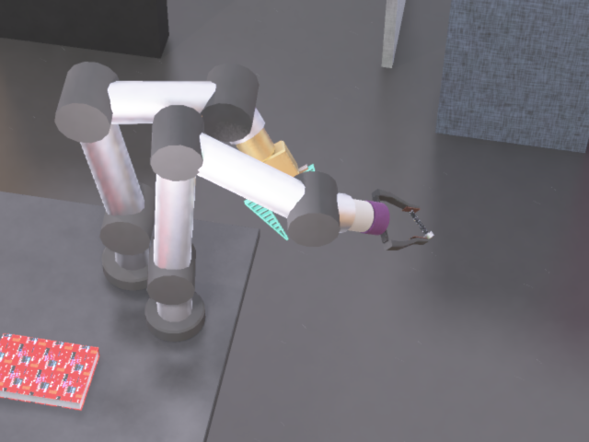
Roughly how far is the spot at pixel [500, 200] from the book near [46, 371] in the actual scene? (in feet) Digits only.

6.1

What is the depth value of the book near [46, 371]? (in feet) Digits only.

9.1

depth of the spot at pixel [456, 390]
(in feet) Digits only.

12.4

